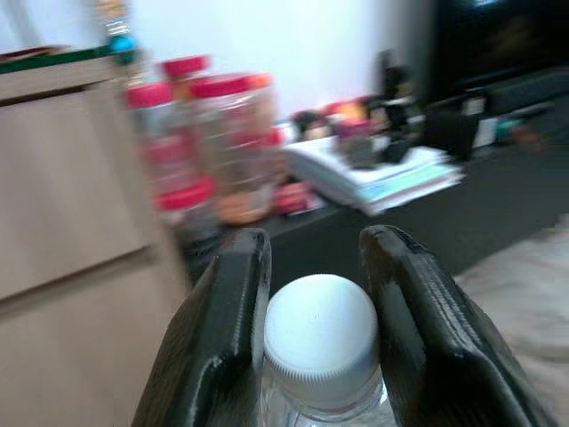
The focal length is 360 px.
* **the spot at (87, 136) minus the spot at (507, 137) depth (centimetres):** -58.2
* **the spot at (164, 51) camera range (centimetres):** 81.7
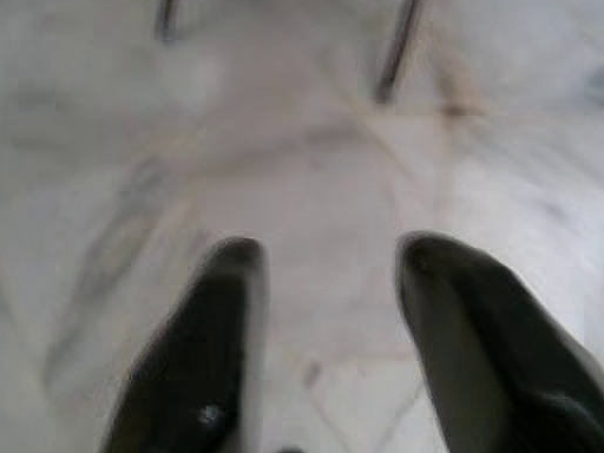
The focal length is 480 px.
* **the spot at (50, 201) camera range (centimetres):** 81.4
